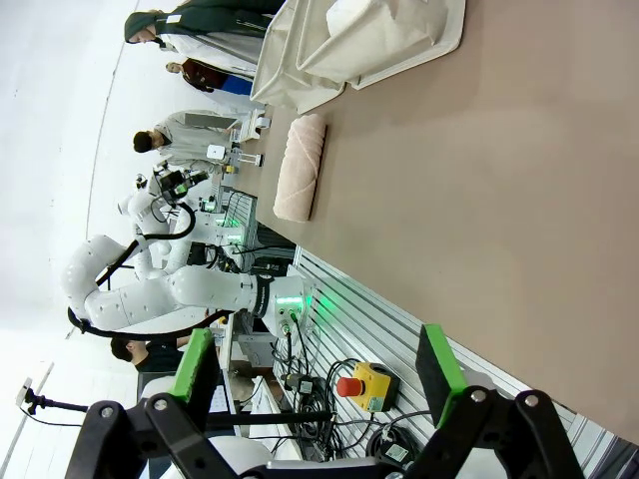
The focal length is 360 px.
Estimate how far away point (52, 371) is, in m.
3.445
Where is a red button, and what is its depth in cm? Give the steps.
Pixel: (345, 386)
Edge pixels: (336, 387), (364, 387)
Apparent size = 364 - 336 = 28 px
Real size ~ 5.1 cm
Depth = focal length * real size / apparent size = 360 * 5.1 / 28 = 65.6 cm
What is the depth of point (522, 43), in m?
0.280
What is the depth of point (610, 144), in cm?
20.4
